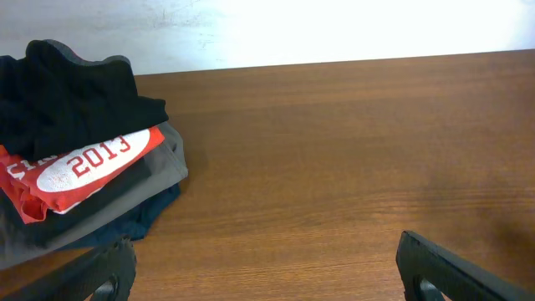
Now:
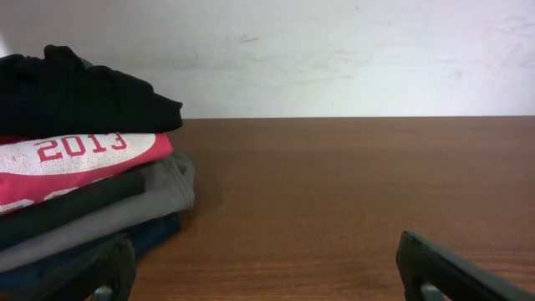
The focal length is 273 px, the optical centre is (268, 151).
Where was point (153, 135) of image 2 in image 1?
[147, 131]
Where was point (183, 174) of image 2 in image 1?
[174, 151]
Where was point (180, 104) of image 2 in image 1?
[163, 102]
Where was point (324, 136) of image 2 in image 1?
[290, 89]
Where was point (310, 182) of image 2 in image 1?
[276, 142]
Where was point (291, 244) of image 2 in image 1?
[260, 198]
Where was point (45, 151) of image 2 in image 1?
[77, 168]
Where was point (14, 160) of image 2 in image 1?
[61, 180]
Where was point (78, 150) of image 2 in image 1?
[98, 160]
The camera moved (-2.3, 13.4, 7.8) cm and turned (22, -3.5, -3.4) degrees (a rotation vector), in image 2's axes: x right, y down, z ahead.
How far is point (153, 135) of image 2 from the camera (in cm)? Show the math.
Match in image 1: (147, 131)
Lens distortion: small
Corrected for the turn = (147, 131) rotated by (-22, 3.5, 3.4) degrees = (160, 231)
Shift in y = 231 - 135 = 96 px
Pixels from centre = 231 - 151 = 80 px
Depth = (focal length * move down - pixels from centre * move ahead) / shift = (273 * 13.4 - 80 * 7.8) / 96 = (3658.2 - 624) / 96 = 3034.2 / 96 = 31.6 cm
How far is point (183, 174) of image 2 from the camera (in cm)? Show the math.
Match in image 1: (174, 151)
Lens distortion: small
Corrected for the turn = (174, 151) rotated by (-22, 3.5, 3.4) degrees = (183, 254)
Shift in y = 254 - 174 = 80 px
Pixels from centre = 254 - 151 = 103 px
Depth = (focal length * move down - pixels from centre * move ahead) / shift = (273 * 13.4 - 103 * 7.8) / 80 = (3658.2 - 803.4) / 80 = 2854.8 / 80 = 35.7 cm
